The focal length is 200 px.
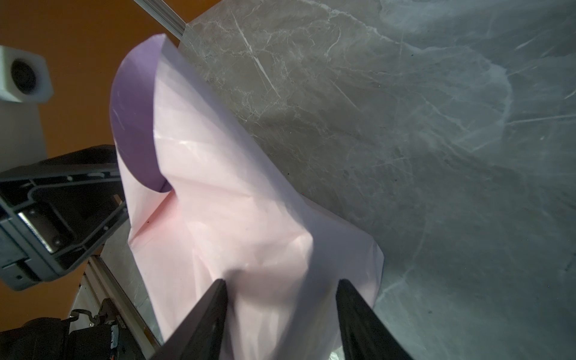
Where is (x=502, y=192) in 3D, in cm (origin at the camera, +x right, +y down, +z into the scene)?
(15.9, 1.2, 14.5)

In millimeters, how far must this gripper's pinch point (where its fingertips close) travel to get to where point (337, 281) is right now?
29

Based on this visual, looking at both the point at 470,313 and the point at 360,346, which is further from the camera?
the point at 470,313

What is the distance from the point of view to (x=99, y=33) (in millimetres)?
548

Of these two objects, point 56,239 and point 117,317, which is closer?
point 56,239

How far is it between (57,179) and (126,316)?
1.272 ft

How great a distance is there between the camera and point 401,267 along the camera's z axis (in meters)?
0.166

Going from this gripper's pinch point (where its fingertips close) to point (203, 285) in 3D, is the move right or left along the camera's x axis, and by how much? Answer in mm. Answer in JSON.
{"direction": "left", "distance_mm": 37}

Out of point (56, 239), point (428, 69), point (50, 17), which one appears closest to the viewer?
point (56, 239)

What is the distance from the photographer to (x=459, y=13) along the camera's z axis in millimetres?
195

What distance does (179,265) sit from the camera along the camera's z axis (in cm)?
11.4

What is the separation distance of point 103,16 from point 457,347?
0.895m

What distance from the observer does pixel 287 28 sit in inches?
13.56

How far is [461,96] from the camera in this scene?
0.574 ft

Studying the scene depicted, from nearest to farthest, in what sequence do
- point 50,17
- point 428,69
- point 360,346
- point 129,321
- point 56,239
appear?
point 360,346
point 56,239
point 428,69
point 129,321
point 50,17

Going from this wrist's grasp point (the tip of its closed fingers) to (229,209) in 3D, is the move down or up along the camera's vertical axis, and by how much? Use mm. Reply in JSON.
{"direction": "up", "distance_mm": 36}

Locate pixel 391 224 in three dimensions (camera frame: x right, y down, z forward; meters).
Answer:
(0.097, 0.042, 0.178)

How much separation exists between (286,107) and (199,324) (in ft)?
0.877

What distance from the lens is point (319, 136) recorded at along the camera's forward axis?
0.248 metres

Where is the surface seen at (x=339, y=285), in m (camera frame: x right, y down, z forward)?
(0.026, 0.047, 0.091)

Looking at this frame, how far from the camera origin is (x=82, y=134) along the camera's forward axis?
0.538m

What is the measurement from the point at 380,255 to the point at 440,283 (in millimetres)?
43

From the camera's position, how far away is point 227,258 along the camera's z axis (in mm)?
91

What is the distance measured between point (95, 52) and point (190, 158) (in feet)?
2.379

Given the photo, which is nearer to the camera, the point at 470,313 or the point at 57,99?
the point at 470,313

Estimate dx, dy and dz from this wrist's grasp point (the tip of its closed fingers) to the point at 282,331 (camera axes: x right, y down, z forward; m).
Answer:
(0.001, 0.009, -0.012)

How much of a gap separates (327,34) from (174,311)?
1.098 ft
